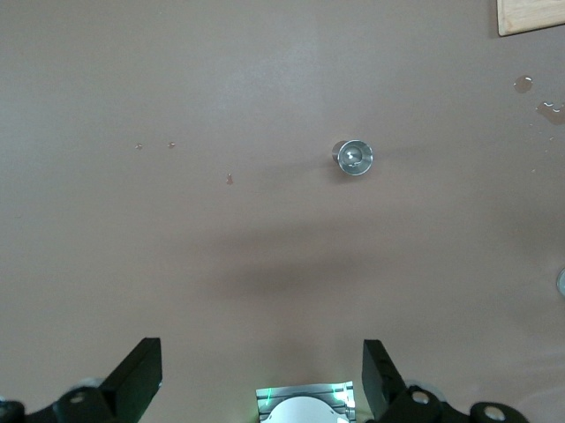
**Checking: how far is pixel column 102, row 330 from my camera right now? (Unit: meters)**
about 0.665 m

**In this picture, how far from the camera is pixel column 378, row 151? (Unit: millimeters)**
about 576 mm

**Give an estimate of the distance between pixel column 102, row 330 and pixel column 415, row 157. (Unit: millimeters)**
about 669 mm

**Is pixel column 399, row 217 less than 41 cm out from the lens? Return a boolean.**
false

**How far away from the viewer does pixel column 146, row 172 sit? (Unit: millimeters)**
about 594 mm

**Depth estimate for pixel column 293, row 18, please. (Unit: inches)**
about 21.0 in

